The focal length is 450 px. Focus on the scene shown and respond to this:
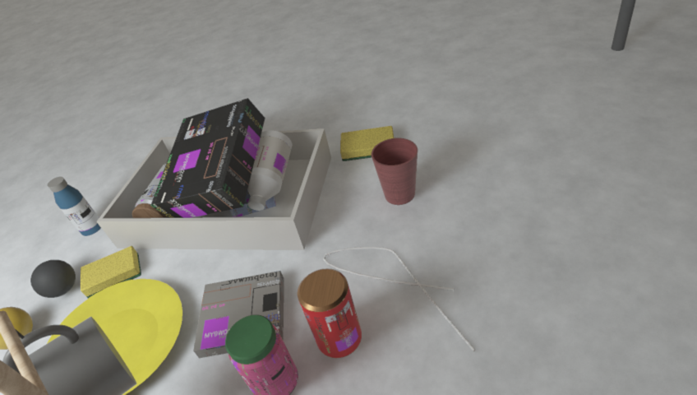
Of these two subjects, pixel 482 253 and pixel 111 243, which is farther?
pixel 111 243

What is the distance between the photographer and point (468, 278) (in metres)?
0.692

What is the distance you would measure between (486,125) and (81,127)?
3.592 feet

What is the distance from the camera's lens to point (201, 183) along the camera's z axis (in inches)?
30.29

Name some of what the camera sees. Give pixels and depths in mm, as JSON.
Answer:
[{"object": "sponge", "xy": [109, 271], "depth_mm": 800}, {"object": "box", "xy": [210, 162], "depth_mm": 791}, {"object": "bottle", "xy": [75, 206], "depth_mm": 878}, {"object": "ball", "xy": [53, 278], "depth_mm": 771}]

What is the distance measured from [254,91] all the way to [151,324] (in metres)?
0.735

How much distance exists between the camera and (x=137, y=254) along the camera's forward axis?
849 mm

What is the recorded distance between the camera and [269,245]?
79.9 centimetres

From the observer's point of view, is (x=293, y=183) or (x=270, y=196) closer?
(x=270, y=196)

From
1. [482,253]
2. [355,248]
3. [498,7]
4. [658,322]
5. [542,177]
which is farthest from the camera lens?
[498,7]

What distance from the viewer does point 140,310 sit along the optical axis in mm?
750

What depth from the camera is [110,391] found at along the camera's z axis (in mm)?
474

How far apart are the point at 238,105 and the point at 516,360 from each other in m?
0.626

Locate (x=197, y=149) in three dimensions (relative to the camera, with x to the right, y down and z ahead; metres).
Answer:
(-0.276, -0.088, 0.832)

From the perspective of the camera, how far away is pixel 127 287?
77.3 cm

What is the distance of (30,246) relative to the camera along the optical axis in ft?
3.051

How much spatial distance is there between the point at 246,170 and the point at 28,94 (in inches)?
46.96

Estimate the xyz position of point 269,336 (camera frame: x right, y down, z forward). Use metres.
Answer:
(-0.094, 0.165, 0.538)
